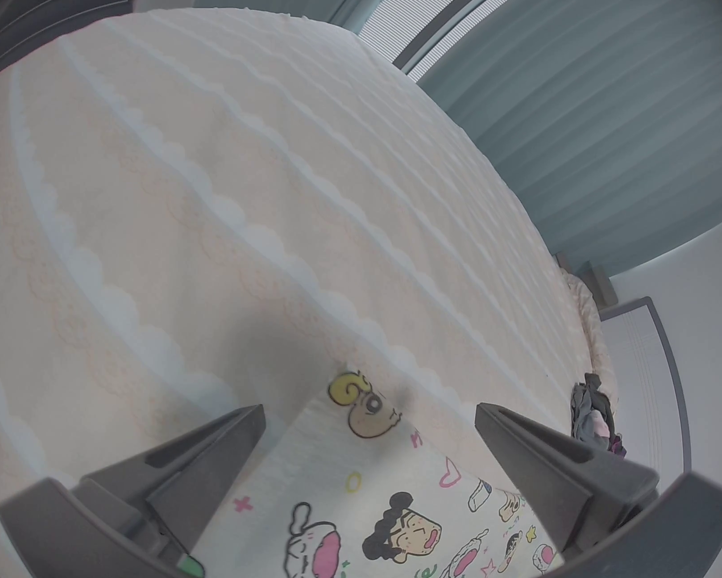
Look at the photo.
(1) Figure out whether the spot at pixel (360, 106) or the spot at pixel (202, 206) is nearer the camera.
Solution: the spot at pixel (202, 206)
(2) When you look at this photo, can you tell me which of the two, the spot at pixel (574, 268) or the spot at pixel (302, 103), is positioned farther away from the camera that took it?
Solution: the spot at pixel (574, 268)
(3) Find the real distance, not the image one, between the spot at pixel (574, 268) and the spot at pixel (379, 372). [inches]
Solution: 73.2 inches
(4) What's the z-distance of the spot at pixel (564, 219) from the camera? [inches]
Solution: 41.5 inches
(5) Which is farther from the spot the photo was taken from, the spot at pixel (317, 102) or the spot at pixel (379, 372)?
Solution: the spot at pixel (317, 102)
